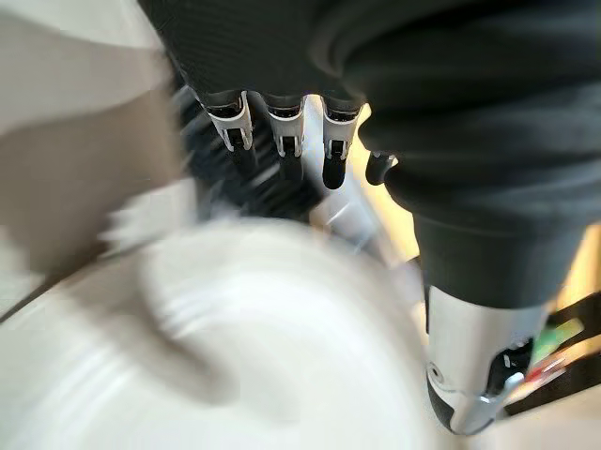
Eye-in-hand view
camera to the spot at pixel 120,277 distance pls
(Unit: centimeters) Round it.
Approx. 18 cm.
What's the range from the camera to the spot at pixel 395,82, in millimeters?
Approx. 55 mm.
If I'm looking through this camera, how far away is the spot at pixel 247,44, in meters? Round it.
Approx. 0.07 m.
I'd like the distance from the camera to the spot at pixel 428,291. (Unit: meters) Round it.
Approx. 0.08 m.
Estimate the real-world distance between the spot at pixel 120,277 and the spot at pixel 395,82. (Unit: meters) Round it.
Approx. 0.19 m.
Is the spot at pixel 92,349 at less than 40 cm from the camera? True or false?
True.
